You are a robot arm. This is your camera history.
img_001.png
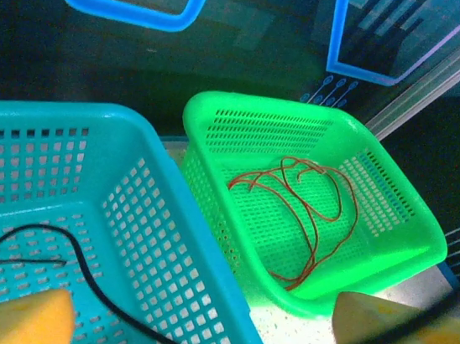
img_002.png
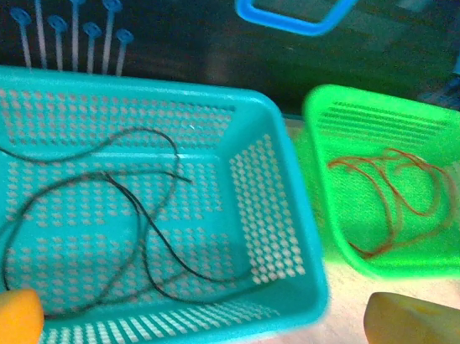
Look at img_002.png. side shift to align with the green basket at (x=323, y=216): right 14.1 cm
